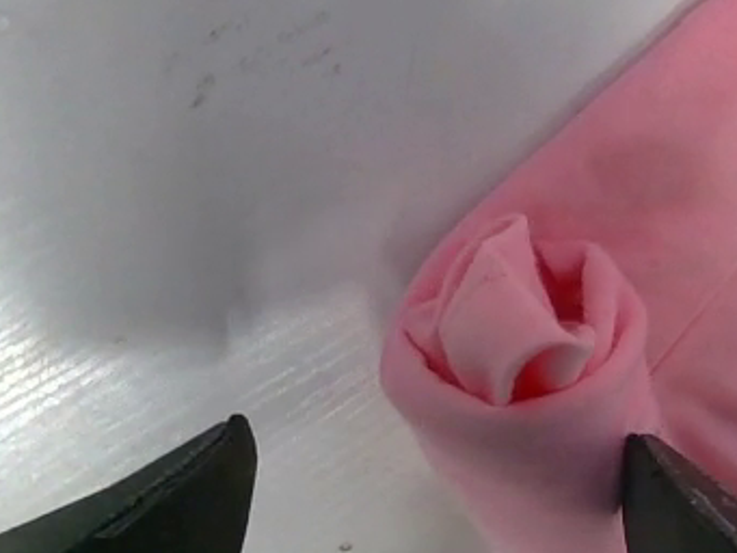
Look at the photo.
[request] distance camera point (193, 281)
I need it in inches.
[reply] 6.3 inches, roughly.
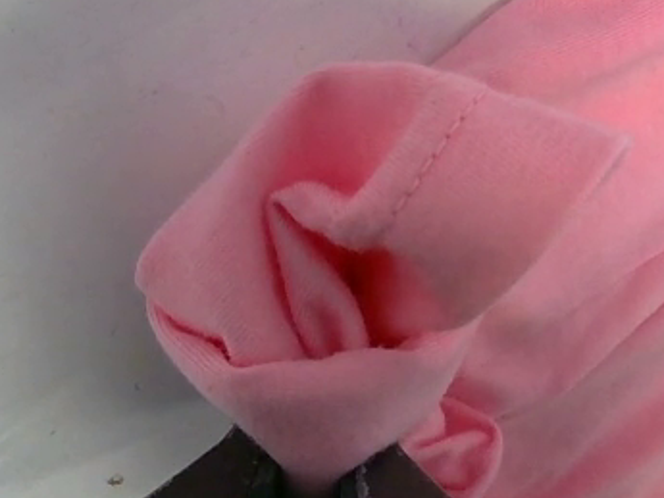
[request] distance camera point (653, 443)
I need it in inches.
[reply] 8.4 inches, roughly.
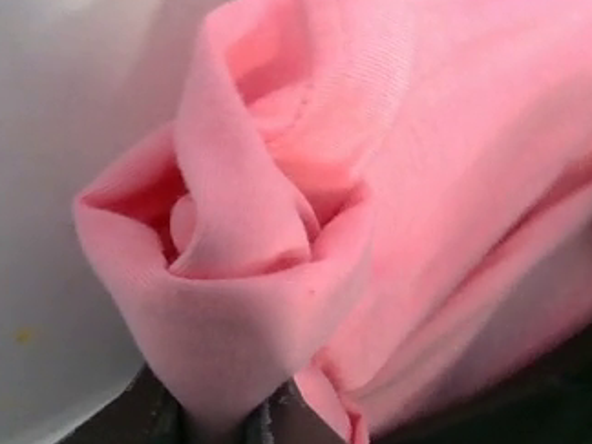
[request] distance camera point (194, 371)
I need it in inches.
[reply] 4.7 inches, roughly.
